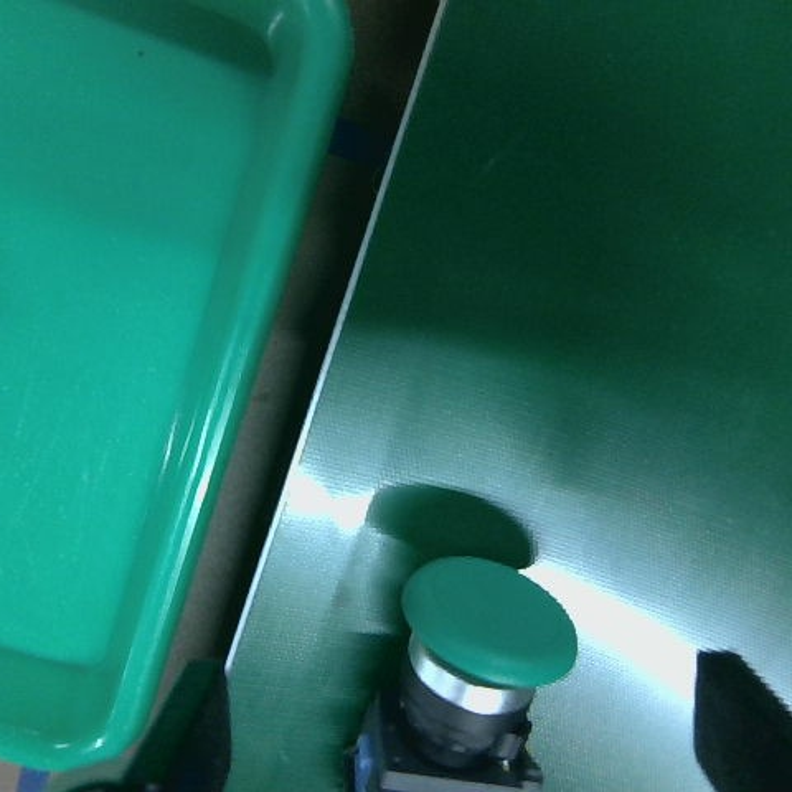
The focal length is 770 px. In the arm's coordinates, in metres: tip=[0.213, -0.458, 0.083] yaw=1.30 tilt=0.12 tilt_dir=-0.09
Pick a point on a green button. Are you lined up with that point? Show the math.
Green button: at (487, 616)
Spot straight below the gripper: (455, 670)
Error right in the image: about 0.008 m
Error up in the image: about 0.008 m
Image right, in the arm's axes = (cos(yaw), sin(yaw)) = (cos(1.30), sin(1.30)) = (0.267, 0.964)
Image up, in the arm's axes = (-sin(yaw), cos(yaw)) = (-0.964, 0.267)
Move = error right * image right + error up * image up = 0.008 * (0.267, 0.964) + 0.008 * (-0.964, 0.267) = (-0.006, 0.010) m
New position = tip + move = (0.213, -0.458) + (-0.006, 0.010) = (0.207, -0.448) m
Length of the move = sqrt((-0.006)^2 + 0.010^2) = 0.012 m
Lined up (within 0.02 m)? 0.012 < 0.02, so yes
